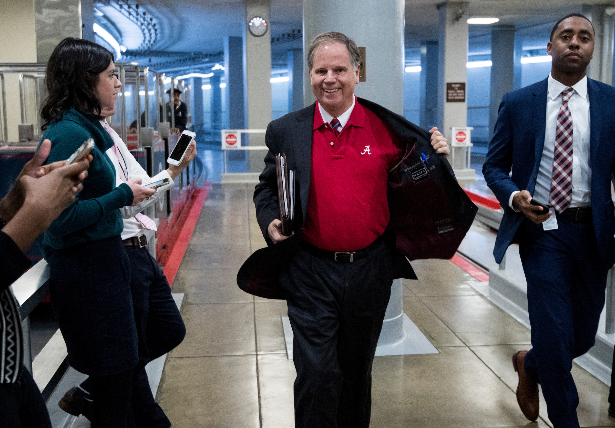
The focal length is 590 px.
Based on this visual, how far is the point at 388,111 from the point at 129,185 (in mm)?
1102

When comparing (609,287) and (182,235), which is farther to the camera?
(182,235)

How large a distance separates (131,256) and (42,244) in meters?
0.42

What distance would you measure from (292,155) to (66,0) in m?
6.00

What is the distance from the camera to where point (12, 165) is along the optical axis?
18.6 feet

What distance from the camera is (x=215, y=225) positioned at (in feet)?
29.5

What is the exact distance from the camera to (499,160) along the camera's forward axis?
305 centimetres

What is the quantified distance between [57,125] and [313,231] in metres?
1.05

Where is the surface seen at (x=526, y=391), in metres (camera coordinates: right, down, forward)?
(1.15, 0.93, 3.10)

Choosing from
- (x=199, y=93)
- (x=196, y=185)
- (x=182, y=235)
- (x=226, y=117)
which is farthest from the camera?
(x=199, y=93)

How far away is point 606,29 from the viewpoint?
616 inches

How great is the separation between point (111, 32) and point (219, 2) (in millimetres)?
6076

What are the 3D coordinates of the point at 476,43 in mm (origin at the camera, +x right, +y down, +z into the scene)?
(6974, -7059, 24359)

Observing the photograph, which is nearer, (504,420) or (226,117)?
(504,420)

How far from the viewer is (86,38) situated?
7906mm

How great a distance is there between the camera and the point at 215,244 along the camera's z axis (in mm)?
7734

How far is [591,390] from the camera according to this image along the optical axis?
3.44 meters

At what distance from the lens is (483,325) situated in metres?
4.64

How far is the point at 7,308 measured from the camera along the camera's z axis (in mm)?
1396

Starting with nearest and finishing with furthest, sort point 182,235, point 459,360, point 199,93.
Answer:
point 459,360 < point 182,235 < point 199,93

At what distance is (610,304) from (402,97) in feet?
6.33

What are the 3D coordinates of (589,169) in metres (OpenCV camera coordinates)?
(1.31, -0.21, 2.74)

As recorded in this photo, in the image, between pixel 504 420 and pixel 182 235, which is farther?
pixel 182 235
